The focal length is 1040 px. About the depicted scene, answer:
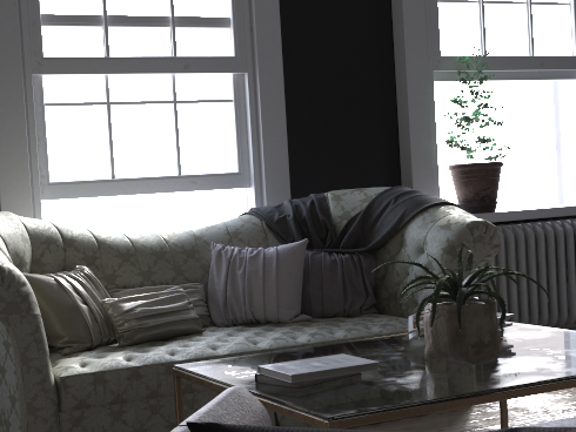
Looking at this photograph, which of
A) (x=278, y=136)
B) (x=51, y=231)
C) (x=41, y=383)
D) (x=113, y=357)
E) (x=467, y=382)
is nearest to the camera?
(x=467, y=382)

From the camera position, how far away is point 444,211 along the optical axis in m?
5.62

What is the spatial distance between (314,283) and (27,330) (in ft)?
5.99

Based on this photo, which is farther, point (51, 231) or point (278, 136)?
point (278, 136)

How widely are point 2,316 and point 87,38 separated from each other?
231 cm

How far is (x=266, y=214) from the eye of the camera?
6.03 meters

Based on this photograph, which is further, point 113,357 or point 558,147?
point 558,147

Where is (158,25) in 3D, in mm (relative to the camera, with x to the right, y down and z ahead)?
(-784, -1151, 6273)

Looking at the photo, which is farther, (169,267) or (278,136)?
(278,136)

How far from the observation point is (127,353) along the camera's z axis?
186 inches

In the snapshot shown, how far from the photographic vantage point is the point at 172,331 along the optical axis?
5127 mm

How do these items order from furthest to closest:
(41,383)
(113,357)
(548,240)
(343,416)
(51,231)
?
(548,240) > (51,231) > (113,357) > (41,383) > (343,416)

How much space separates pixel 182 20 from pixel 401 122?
171cm

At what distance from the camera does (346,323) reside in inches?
211

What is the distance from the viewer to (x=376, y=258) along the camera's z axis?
19.2ft

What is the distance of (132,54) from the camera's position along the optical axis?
6.20 meters

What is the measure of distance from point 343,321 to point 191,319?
0.83 meters

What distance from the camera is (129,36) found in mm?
6190

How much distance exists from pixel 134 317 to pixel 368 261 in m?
1.43

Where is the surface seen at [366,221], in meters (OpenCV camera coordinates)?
(0.44, 0.03, 5.89)

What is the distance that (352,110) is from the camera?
7.01m

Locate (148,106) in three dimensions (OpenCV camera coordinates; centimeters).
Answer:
(-85, -67, 630)

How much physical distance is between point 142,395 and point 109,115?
216 cm
